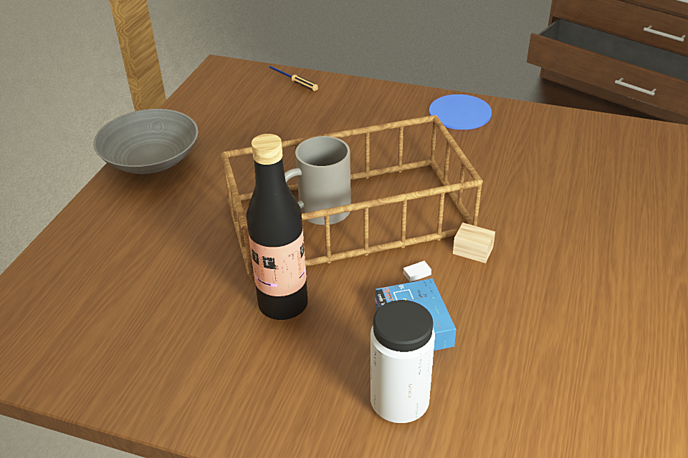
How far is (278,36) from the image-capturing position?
3.455m

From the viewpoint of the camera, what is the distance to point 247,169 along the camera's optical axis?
1133 mm

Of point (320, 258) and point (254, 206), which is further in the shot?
point (320, 258)

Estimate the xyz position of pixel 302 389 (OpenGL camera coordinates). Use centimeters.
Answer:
(-4.5, -17.3, -82.8)

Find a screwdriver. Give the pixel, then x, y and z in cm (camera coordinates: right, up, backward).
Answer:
(299, 80), at (-7.4, 25.1, -130.4)

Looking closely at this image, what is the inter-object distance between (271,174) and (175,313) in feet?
0.785

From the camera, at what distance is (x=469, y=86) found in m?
3.093

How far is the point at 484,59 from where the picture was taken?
10.691 ft

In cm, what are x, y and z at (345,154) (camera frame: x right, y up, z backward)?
(0.2, 9.8, -101.8)

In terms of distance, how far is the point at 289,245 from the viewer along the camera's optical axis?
2.738 feet

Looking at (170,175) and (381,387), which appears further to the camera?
(170,175)

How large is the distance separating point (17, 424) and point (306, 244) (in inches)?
49.96

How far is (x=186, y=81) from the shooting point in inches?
52.35

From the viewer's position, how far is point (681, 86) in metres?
2.586

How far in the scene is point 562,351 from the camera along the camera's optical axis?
33.88 inches

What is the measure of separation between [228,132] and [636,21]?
2.048 m

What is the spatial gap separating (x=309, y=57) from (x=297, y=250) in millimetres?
2572

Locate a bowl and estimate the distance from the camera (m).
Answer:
(146, 140), 1.185 m

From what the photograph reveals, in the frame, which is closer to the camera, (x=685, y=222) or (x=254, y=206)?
(x=254, y=206)
